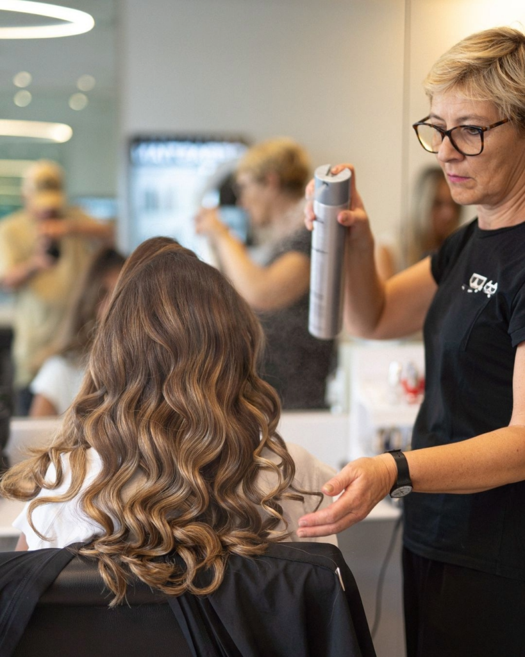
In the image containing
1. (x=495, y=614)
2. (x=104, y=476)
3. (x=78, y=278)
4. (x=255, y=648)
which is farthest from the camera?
(x=78, y=278)

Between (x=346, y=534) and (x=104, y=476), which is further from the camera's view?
(x=346, y=534)

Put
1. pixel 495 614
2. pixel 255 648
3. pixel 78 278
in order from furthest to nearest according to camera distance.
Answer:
pixel 78 278 → pixel 495 614 → pixel 255 648

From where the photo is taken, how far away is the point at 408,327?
1.33 m

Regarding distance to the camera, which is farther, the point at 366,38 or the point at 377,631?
the point at 366,38

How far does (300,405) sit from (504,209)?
36.9 inches

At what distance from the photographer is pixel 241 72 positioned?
1738 millimetres

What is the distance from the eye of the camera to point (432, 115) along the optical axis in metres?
1.00

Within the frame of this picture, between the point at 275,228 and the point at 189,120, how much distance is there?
338 mm

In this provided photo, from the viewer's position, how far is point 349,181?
1131mm

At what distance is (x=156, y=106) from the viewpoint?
5.73ft

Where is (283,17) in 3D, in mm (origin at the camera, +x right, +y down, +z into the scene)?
(51, -751, 1720)

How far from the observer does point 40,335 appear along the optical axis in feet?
6.34

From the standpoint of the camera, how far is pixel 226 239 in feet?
6.03

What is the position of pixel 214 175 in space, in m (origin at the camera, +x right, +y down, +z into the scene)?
(-0.13, -0.40, 1.85)

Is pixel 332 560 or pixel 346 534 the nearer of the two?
pixel 332 560

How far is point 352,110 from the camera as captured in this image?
1762 mm

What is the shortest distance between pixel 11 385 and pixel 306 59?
1.14 metres

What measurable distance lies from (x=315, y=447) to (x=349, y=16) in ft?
3.50

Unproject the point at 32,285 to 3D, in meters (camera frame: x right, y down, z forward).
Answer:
(-0.63, -0.12, 1.95)

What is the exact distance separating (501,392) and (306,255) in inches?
33.6

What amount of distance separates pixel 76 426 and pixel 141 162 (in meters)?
1.05

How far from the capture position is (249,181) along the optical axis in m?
1.84
